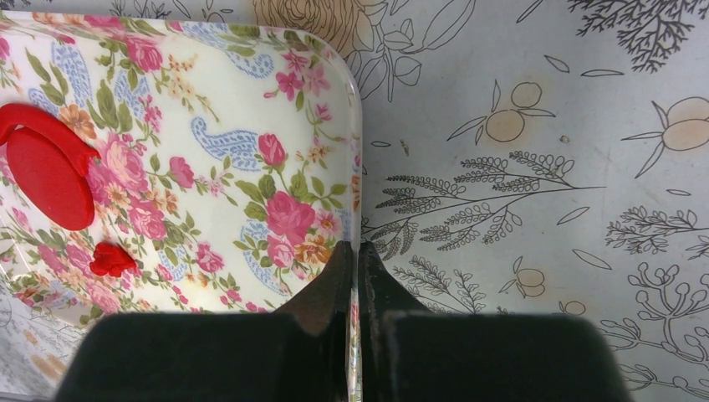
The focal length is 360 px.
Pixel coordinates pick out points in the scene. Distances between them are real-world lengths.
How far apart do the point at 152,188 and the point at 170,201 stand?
0.012 metres

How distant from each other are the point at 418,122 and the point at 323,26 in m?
0.045

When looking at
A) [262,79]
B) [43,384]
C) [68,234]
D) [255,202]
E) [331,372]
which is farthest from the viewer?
[43,384]

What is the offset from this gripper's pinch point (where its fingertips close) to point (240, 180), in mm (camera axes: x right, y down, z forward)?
(-50, -29, 8)

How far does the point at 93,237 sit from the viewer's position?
22.6 cm

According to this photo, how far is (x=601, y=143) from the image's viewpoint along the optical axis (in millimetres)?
108

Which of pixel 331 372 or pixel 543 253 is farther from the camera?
pixel 543 253

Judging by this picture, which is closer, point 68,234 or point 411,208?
point 411,208

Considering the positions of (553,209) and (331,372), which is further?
(553,209)

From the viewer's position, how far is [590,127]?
0.350 ft

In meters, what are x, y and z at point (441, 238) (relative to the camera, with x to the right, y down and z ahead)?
(0.033, 0.013, 0.143)

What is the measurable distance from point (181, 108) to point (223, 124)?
21 mm

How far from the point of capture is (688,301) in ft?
0.394

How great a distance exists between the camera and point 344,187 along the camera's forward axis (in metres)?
0.141

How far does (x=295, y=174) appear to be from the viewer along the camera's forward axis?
146 millimetres

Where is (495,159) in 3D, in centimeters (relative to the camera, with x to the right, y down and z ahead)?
(4.6, -1.5, 12.1)

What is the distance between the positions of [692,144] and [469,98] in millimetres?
62

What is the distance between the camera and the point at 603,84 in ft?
0.330

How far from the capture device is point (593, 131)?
0.107 meters

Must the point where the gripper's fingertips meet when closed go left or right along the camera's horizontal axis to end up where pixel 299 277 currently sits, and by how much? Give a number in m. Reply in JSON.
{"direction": "left", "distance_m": 0.027}

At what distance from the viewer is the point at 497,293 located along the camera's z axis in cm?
14.5

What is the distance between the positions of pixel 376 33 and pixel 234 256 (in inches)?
4.94

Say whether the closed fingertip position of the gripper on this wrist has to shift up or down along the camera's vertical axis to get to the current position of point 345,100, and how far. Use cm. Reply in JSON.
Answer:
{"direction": "up", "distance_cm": 5.4}

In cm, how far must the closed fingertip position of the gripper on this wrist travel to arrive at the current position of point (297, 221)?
2.9

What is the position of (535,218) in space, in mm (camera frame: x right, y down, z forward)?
(62, 5, 126)

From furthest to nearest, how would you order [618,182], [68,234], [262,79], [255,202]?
1. [68,234]
2. [255,202]
3. [262,79]
4. [618,182]

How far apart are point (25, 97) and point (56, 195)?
0.056 meters
